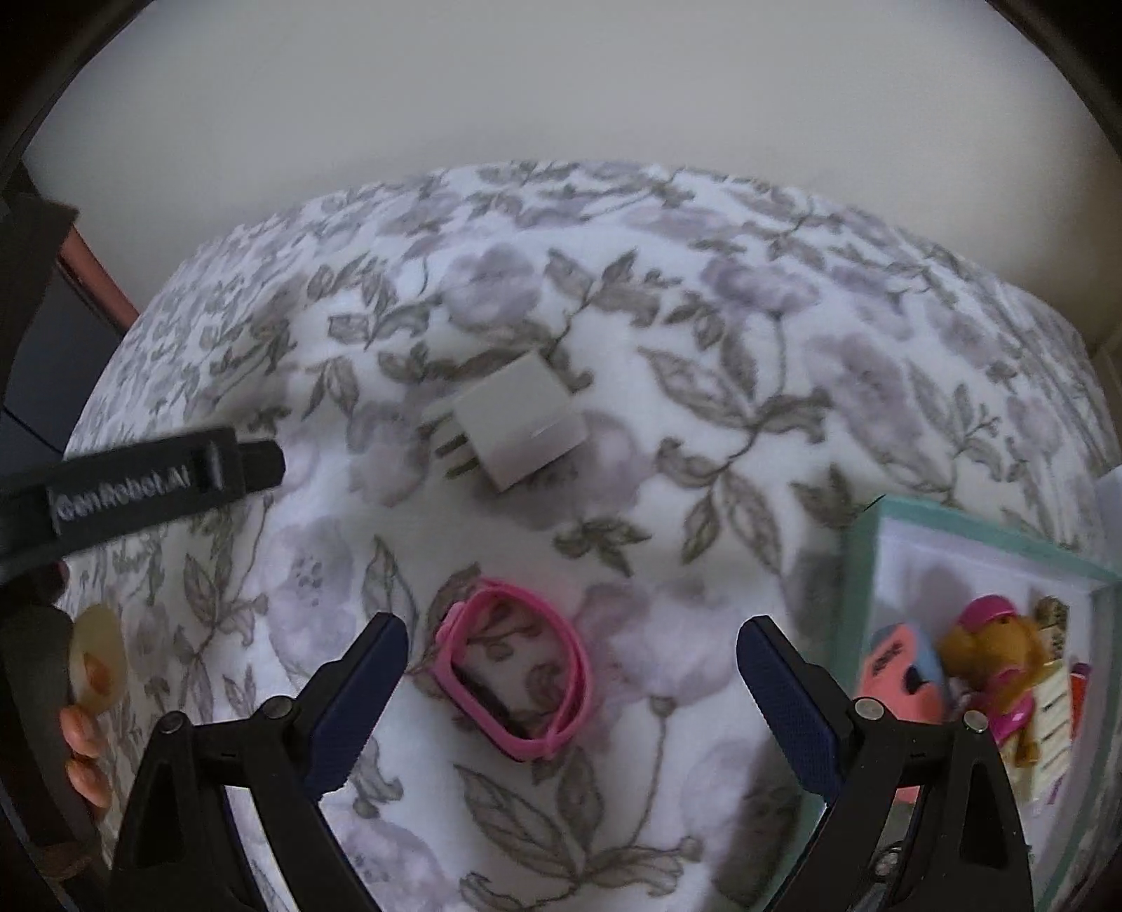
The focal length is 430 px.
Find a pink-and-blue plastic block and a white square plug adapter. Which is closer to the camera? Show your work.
Pink-and-blue plastic block: pixel (902, 664), depth ≈ 10.7 cm
White square plug adapter: pixel (523, 428), depth ≈ 15.8 cm
Comparison: 10.7 < 15.8
Closer: pink-and-blue plastic block
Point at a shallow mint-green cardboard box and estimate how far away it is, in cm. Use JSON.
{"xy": [857, 597], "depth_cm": 12.1}
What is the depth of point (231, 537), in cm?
18.7
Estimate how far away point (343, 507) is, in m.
0.184
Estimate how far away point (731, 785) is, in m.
0.120
